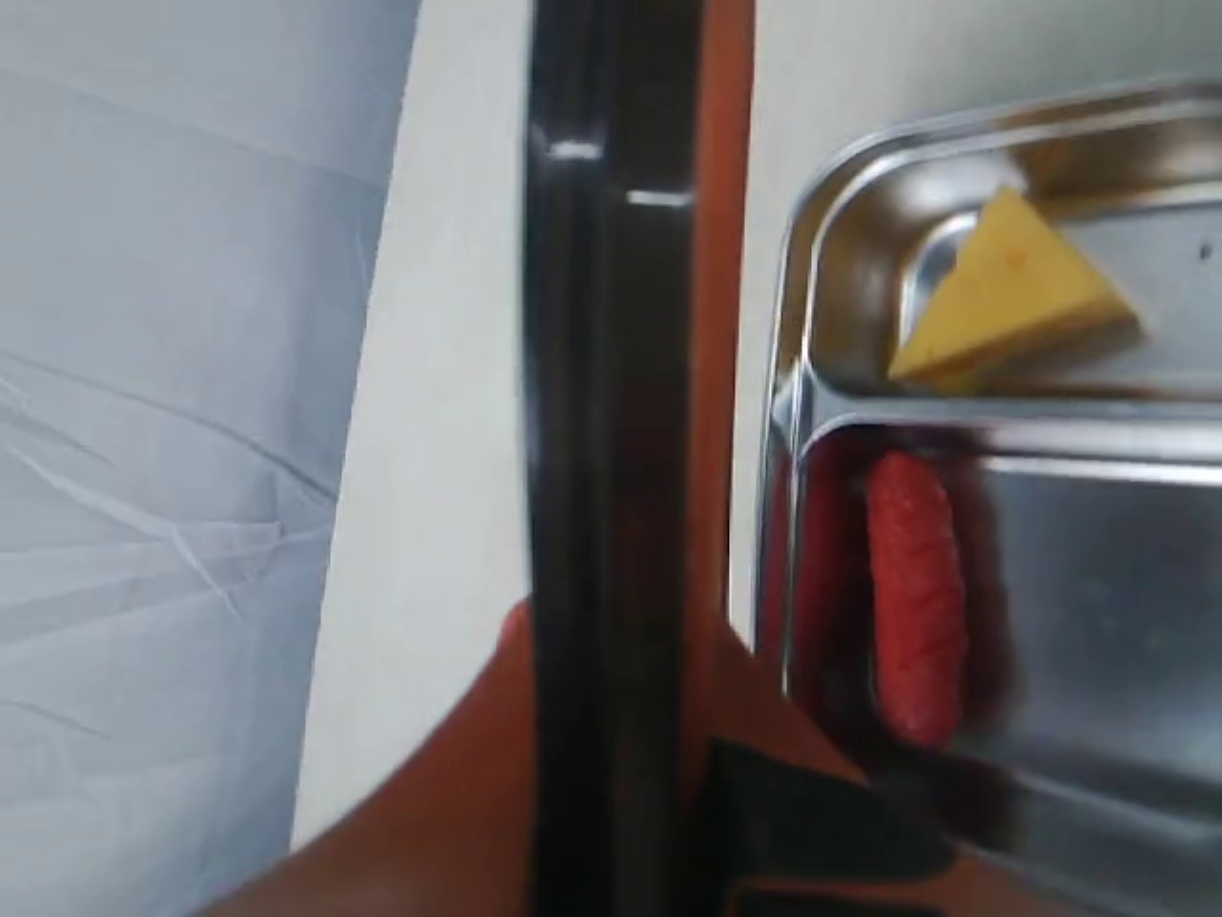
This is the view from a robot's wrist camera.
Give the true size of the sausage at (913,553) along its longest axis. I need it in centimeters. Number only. 9.2
